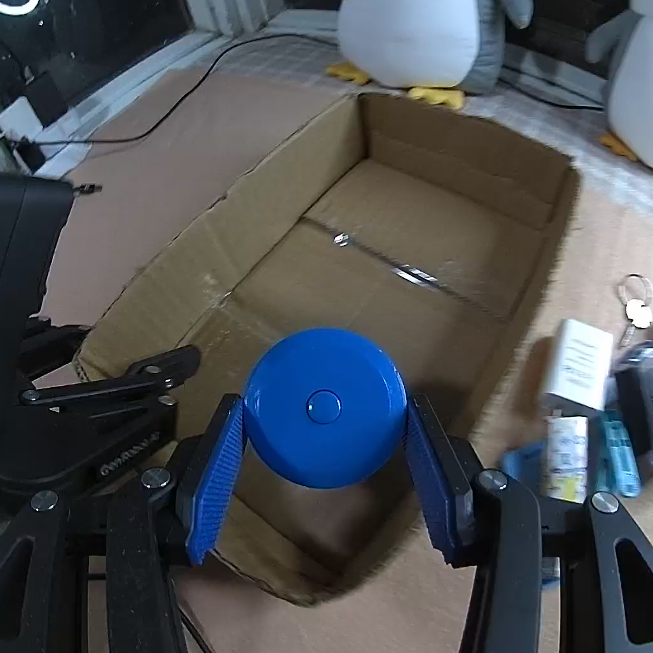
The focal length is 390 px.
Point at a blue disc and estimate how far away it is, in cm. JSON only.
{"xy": [322, 398], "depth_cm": 11.0}
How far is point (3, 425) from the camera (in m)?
0.084
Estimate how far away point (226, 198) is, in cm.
21.3
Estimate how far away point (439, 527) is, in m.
0.072
